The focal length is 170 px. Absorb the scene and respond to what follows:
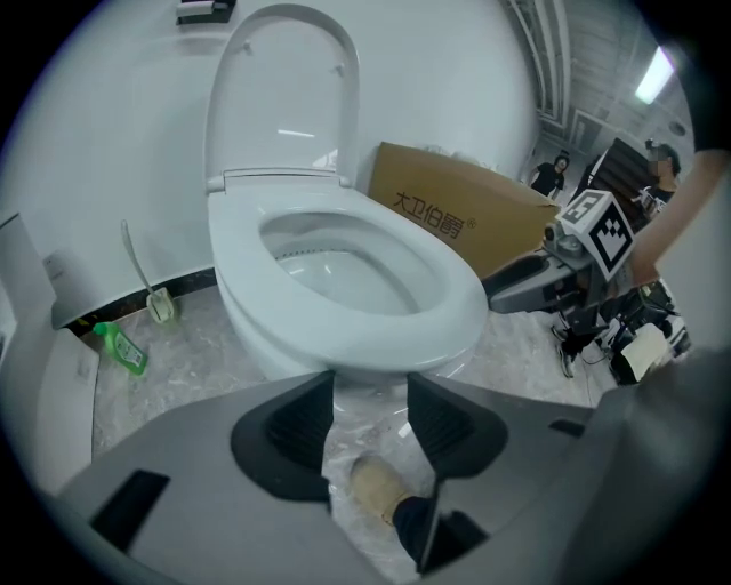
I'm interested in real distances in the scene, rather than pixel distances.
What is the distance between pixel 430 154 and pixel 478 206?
0.925 ft

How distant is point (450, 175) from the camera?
0.515 metres

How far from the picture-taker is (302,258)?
42.0 centimetres

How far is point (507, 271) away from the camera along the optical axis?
0.206 metres

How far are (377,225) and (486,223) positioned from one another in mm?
402

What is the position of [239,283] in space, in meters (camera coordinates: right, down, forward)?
(-0.097, -0.006, 0.112)

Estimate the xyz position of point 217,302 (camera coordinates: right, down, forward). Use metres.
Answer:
(-0.602, 0.042, 0.562)

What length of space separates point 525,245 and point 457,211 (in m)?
0.254

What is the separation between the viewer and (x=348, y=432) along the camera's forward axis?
15.32 inches

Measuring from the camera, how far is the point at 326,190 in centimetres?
39.1

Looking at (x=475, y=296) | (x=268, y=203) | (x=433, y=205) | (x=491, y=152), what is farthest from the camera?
(x=491, y=152)

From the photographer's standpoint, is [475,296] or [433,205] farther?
[433,205]

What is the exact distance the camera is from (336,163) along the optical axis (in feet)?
1.417

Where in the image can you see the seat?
(377, 331)

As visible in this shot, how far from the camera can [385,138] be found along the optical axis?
2.265 ft

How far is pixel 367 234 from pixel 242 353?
51.9 cm

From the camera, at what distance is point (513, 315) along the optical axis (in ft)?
3.241
